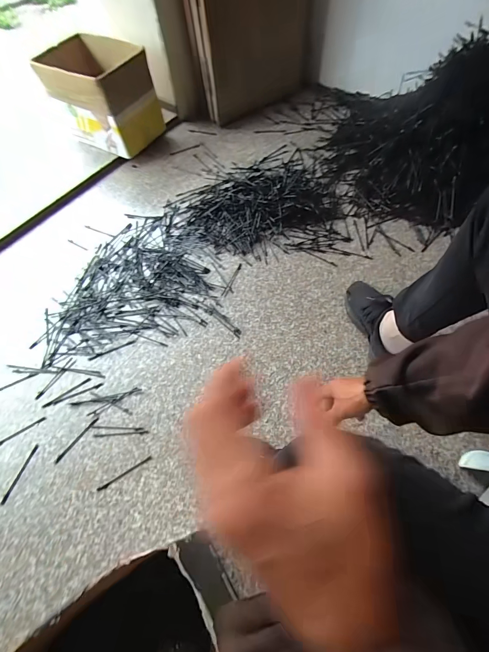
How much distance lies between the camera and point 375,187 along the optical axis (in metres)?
0.94

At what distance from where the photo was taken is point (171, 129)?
1.16m

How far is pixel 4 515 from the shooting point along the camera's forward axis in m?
0.60

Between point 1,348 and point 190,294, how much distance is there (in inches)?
18.85

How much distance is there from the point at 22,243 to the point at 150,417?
2.296 feet

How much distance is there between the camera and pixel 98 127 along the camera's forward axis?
1023mm

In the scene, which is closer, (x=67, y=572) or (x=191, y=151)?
(x=67, y=572)

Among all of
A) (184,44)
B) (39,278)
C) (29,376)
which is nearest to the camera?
(29,376)

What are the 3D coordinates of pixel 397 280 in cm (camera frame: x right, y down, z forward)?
(39.1, -11.6, 80.2)

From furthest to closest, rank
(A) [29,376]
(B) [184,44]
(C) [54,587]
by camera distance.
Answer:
(B) [184,44], (A) [29,376], (C) [54,587]

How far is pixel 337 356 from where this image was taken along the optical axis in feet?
2.36

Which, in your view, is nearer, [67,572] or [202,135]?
[67,572]

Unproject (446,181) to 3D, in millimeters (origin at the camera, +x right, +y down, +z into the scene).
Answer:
(572, -407, 887)

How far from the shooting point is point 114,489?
614mm

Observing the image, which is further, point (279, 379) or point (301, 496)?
point (279, 379)

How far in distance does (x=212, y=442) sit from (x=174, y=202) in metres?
0.98

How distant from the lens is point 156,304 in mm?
811

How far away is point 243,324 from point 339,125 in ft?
2.79

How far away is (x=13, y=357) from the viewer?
2.484 feet

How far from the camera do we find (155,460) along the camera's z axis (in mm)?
637

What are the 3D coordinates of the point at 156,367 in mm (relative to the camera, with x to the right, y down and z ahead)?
(-207, 96, 733)

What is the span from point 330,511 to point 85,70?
48.05 inches

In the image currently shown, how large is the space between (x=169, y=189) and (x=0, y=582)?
103.1 cm
